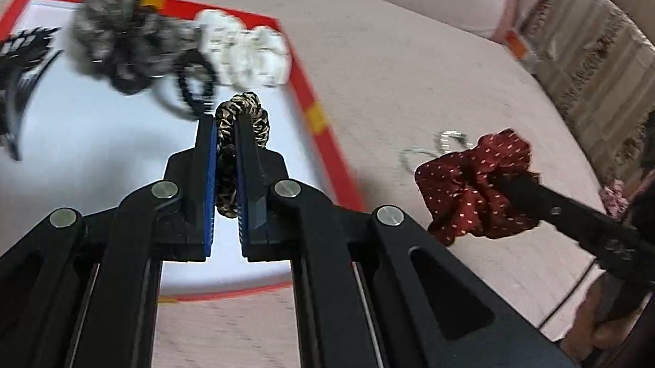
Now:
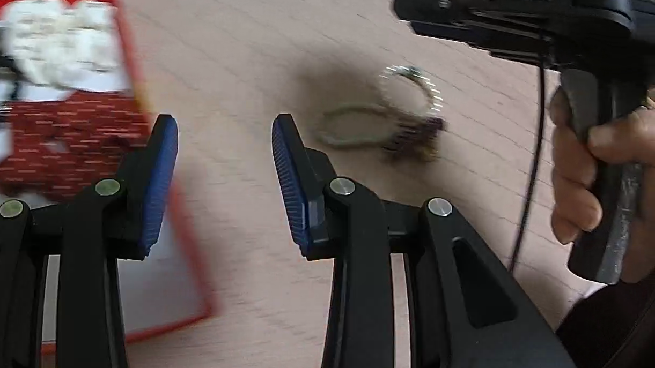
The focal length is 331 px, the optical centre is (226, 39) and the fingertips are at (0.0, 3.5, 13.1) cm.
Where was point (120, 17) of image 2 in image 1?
[291, 48]
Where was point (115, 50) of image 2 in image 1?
[287, 72]
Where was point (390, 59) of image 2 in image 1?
[446, 124]
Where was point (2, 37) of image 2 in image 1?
[201, 37]
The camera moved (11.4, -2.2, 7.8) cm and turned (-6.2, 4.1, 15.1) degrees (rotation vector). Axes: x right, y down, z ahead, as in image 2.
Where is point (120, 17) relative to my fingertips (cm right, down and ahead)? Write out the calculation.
Match in image 1: (291, 48)
Lens distortion: small
With the camera's turn undone = (291, 48) rotated by (6.2, -4.1, -15.1) degrees = (263, -1)
Shift in x = 263 - 120 = 143 px
Pixels from centre = 263 - 226 = 37 px
Depth = (focal length * move right - pixels from centre * move ahead) / shift = (331 * 11.4 - 37 * 7.8) / 143 = (3773.4 - 288.6) / 143 = 3484.8 / 143 = 24.4 cm
Right of the camera: about -8.1 cm
Down from the camera: about -1.7 cm
Offset = (right, down, depth) - fingertips = (-8.1, -1.7, 24.4) - (0.0, 3.5, 13.1) = (-8.1, -5.2, 11.3) cm
Between the fingers? no
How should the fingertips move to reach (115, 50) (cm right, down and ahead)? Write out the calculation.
Match in image 1: (287, 72)
Lens distortion: small
With the camera's turn undone = (287, 72) rotated by (6.2, -4.1, -15.1) degrees = (265, 23)
Shift in x = 265 - 115 = 150 px
Pixels from centre = 265 - 226 = 39 px
Depth = (focal length * move right - pixels from centre * move ahead) / shift = (331 * 11.4 - 39 * 7.8) / 150 = (3773.4 - 304.2) / 150 = 3469.2 / 150 = 23.1 cm
Right of the camera: about -8.1 cm
Down from the camera: about 0.8 cm
Offset = (right, down, depth) - fingertips = (-8.1, 0.8, 23.1) - (0.0, 3.5, 13.1) = (-8.1, -2.7, 10.0) cm
Between the fingers? no
